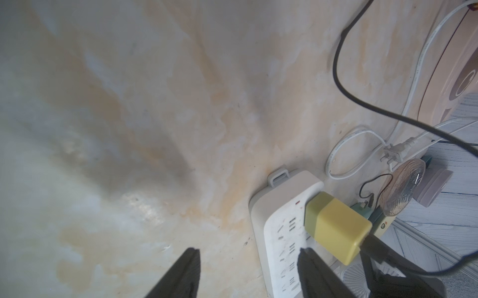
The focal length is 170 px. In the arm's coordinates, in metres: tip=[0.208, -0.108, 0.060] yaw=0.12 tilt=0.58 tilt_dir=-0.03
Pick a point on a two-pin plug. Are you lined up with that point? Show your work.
Two-pin plug: pixel (392, 153)
Spot straight below the gripper: (209, 196)
Error right in the picture ≈ 0.311 m
Error up in the picture ≈ -0.055 m, ignoring height (the point only appears above the landing spot because of the viewpoint)
Picture right, in the arm's axes = (cos(yaw), sin(yaw)) = (cos(0.12), sin(0.12)) = (0.993, 0.120)
Picture up, in the arm's axes = (-sin(yaw), cos(yaw)) = (-0.120, 0.993)
Move = error right × picture right + error up × picture up = 0.311 × (0.993, 0.120) + (-0.055) × (-0.120, 0.993) = (0.315, -0.017) m
Goal = tip + move = (0.208, -0.108) + (0.315, -0.017) = (0.523, -0.125) m
Distance to move = √(0.315² + (-0.017)²) = 0.315 m
Lined up (within 0.02 m)? 0.315 ≥ 0.02, so no
